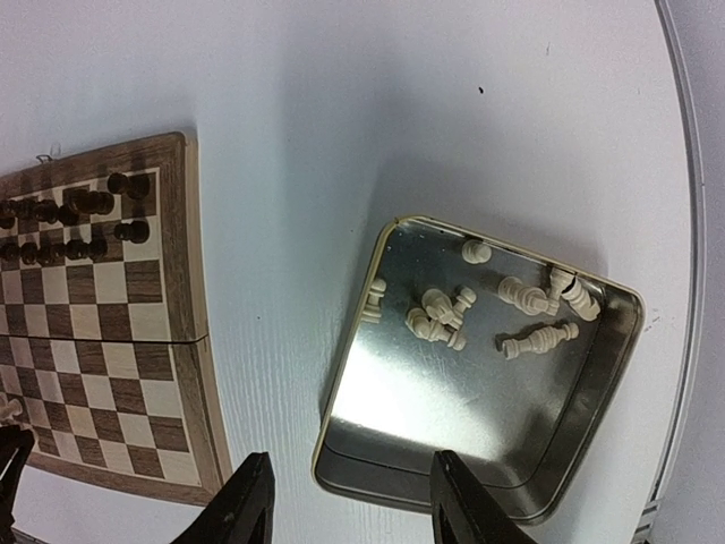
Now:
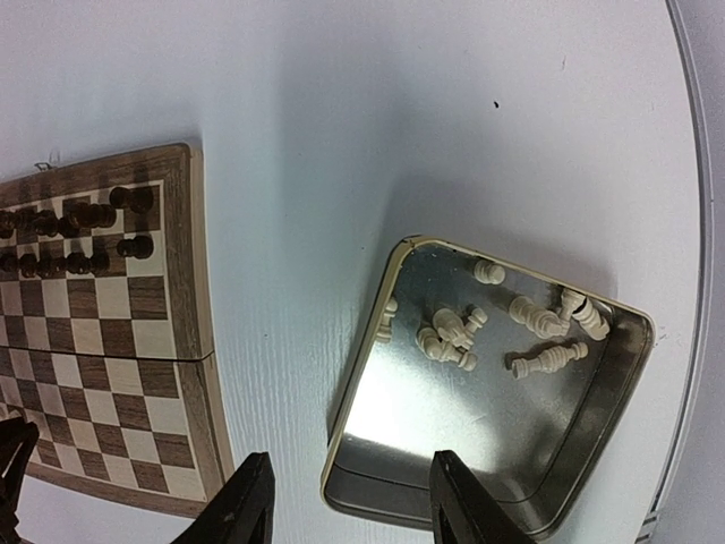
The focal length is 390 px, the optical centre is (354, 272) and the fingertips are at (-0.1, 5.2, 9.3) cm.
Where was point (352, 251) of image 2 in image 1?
[342, 233]
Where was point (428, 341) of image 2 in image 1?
[417, 320]
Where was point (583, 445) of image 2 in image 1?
[577, 429]
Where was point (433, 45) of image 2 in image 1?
[421, 35]
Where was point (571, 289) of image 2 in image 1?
[559, 268]
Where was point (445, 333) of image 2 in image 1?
[433, 311]
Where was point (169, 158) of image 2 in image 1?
[165, 146]
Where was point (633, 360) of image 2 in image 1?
[624, 341]
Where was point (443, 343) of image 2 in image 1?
[432, 322]
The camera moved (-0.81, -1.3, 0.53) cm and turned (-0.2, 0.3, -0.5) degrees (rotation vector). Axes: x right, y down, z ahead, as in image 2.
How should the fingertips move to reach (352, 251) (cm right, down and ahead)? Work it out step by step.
In image 1: (342, 233)
Lens distortion: small
Without the rotation = (342, 233) rotated by (0.2, -0.3, 0.5) degrees = (340, 232)
Parallax in y = 232 - 251 = -19 px
Pixels from centre = 232 - 272 = -40 px
Depth = (focal length × move down - pixels from centre × move ahead) / parallax = (390 × (-1.3) - (-40) × 0.53) / (-19) = (-507 - (-21.2)) / (-19) = -485.8 / (-19) = 25.6 cm
Right of the camera = (x - centre x) × depth / focal length = (352 - 354) × 25.6 / 390 = -0.1 cm
Down from the camera = (y - centre y) × depth / focal length = (251 - 272) × 25.6 / 390 = -1.4 cm
From the fingertips = (right, down, depth) - fingertips = (-0.1, -1.4, 25.6) - (-0.1, 5.2, 9.3) = (0.0, -6.6, 16.3) cm
Would the fingertips close on that exact spot? no
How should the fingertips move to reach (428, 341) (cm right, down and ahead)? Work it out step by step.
In image 1: (417, 320)
Lens distortion: small
Without the rotation = (417, 320) rotated by (0.2, -0.3, 0.5) degrees = (414, 319)
Parallax in y = 319 - 341 = -22 px
Pixels from centre = 319 - 272 = 47 px
Depth = (focal length × move down - pixels from centre × move ahead) / parallax = (390 × (-1.3) - 47 × 0.53) / (-22) = (-507 - 24.91) / (-22) = -531.91 / (-22) = 24.2 cm
Right of the camera ≈ 4.7 cm
Down from the camera ≈ 4.4 cm
From the fingertips = (right, down, depth) - fingertips = (4.7, 4.4, 24.2) - (-0.1, 5.2, 9.3) = (4.8, -0.8, 14.9) cm
Would the fingertips close on that exact spot? no
